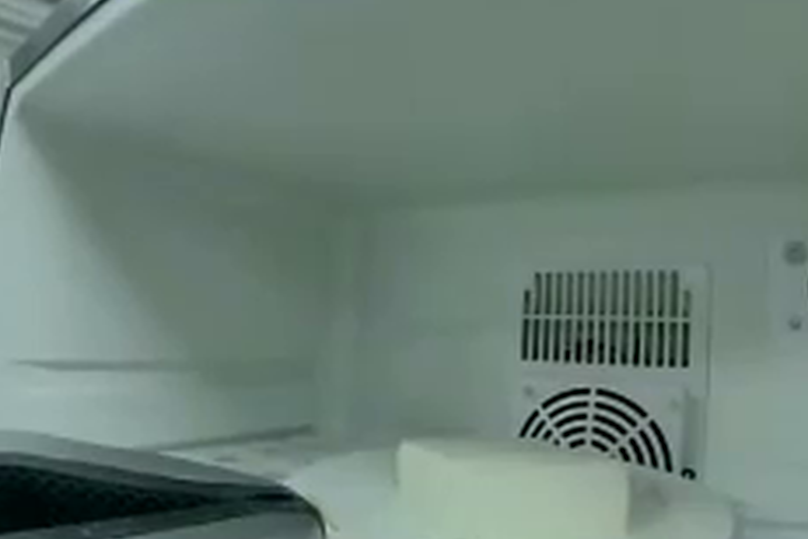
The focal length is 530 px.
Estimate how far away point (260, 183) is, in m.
0.294
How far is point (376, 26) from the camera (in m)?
0.147
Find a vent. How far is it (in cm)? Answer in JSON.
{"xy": [585, 418], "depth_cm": 28.2}
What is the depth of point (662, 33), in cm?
13.7
